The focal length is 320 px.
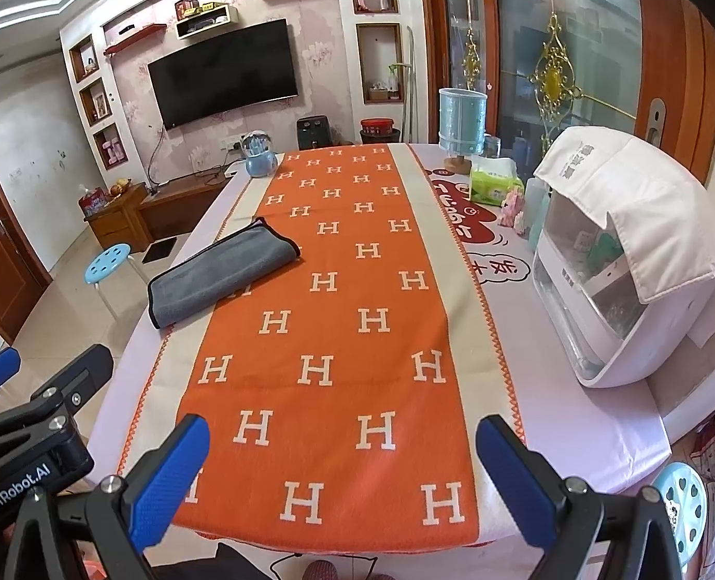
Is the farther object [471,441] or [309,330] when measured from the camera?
[309,330]

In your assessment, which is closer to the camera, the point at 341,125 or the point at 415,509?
the point at 415,509

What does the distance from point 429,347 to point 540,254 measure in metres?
0.23

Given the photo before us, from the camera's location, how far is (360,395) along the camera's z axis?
0.37 m

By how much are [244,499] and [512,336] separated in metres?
0.42

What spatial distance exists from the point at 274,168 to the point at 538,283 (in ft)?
2.79

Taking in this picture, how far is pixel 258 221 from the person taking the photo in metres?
0.70

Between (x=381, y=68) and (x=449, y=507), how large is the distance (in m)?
2.43

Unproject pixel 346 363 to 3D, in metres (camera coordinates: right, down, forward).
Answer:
(-0.014, 0.097, 0.412)

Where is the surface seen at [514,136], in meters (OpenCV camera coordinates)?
(0.517, -0.516, 0.866)

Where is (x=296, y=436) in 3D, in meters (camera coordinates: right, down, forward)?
(-0.070, 0.170, 0.336)

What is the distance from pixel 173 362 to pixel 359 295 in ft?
1.04

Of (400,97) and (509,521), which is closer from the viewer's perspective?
(509,521)

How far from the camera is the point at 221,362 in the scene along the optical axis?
422 millimetres

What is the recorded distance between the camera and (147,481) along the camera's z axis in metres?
0.06

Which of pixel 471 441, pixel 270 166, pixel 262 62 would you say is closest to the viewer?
pixel 471 441

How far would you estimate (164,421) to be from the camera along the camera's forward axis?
0.35 metres

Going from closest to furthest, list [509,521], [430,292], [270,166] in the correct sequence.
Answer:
1. [509,521]
2. [430,292]
3. [270,166]

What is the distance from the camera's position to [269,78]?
6.081ft

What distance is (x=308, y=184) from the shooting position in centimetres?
85.7

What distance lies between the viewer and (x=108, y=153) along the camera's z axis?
1.98 meters

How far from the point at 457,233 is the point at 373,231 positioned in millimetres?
174

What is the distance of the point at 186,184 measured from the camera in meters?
2.18
